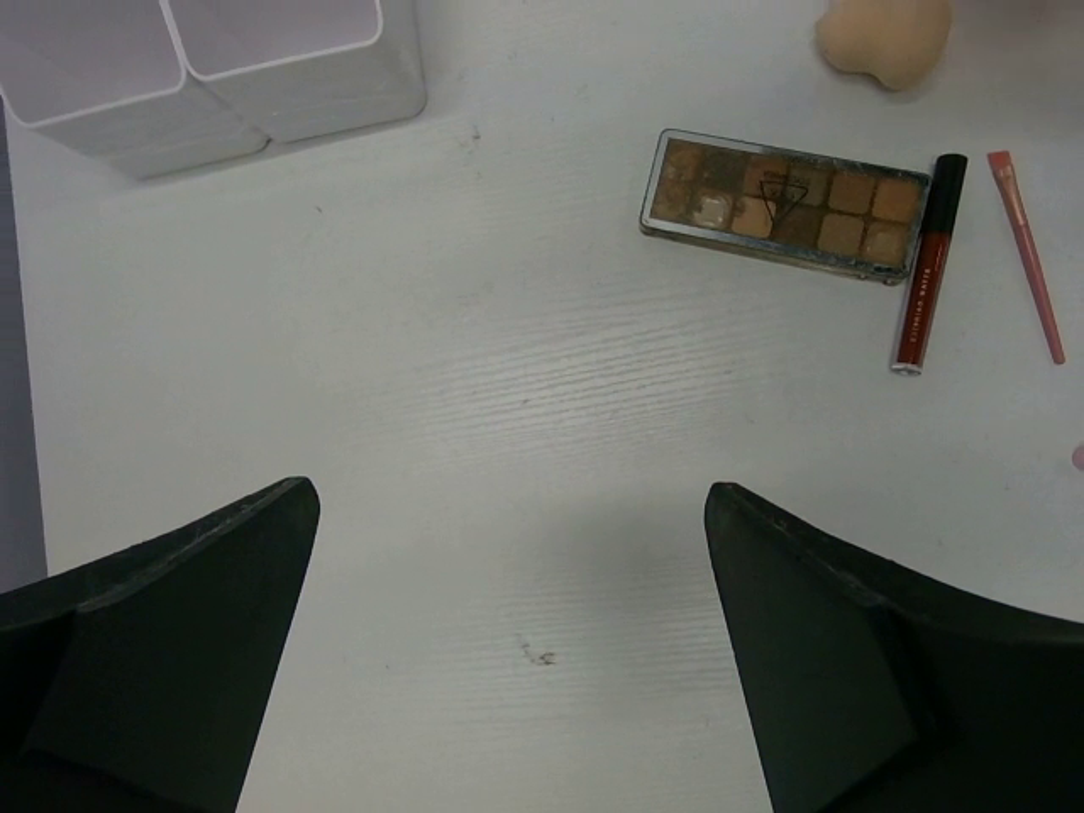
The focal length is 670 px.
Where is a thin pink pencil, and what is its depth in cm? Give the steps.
Location: (1027, 254)
Opposite edges: (997, 151), (1056, 363)
Span in the image = sqrt((1056 - 997)^2 + (363 - 151)^2) = 220 px
Real span ≈ 10.3 cm
Depth = focal length * real span / span in the image = 670 * 10.3 / 220 = 31.4 cm
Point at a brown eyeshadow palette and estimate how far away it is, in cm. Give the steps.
Location: (779, 207)
Opposite edges: (650, 181), (916, 231)
Span in the image = sqrt((916 - 650)^2 + (231 - 181)^2) = 271 px
Real span ≈ 12.7 cm
Depth = focal length * real span / span in the image = 670 * 12.7 / 271 = 31.4 cm
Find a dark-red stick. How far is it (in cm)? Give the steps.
Location: (922, 263)
Opposite edges: (907, 371), (953, 154)
Span in the image = sqrt((953 - 907)^2 + (371 - 154)^2) = 222 px
Real span ≈ 10.3 cm
Depth = focal length * real span / span in the image = 670 * 10.3 / 222 = 31.1 cm
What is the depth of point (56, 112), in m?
0.328
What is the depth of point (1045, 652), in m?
0.052
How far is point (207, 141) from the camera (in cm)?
34.9
